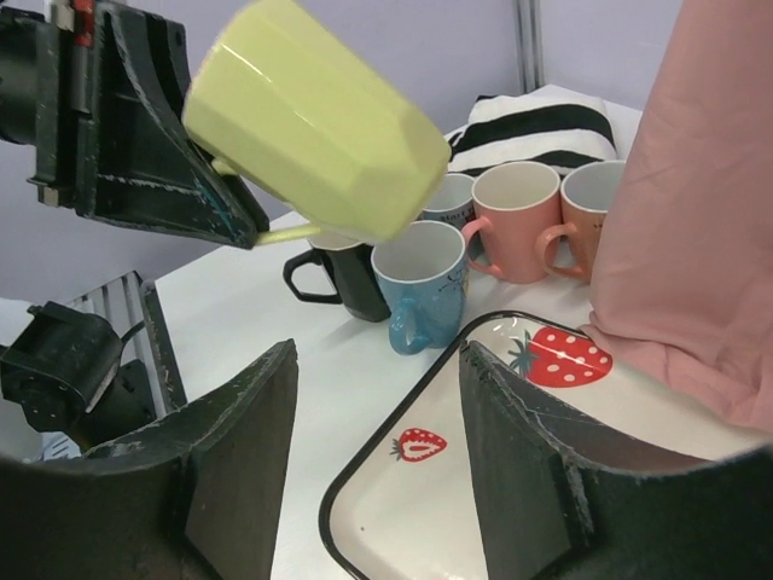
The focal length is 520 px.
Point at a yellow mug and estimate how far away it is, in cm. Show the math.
Location: (301, 121)
Opposite edges: (204, 60), (401, 230)
Apparent size = √((401 - 204)² + (230 - 60)²) = 260 px
Real size ≈ 10.9 cm
Depth = focal length · real size / apparent size = 520 · 10.9 / 260 = 21.8 cm
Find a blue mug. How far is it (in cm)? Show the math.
Location: (418, 262)
Opposite edges: (383, 295), (466, 275)
Apparent size = √((466 - 383)² + (295 - 275)²) = 85 px
Real size ≈ 7.2 cm
Depth = focal length · real size / apparent size = 520 · 7.2 / 85 = 44.0 cm
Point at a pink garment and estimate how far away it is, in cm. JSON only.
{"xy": [745, 278], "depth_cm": 37.9}
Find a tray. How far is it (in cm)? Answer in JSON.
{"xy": [397, 518], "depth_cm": 38.3}
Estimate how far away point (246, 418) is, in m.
0.09
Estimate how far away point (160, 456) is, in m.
0.07
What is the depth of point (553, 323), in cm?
46.7
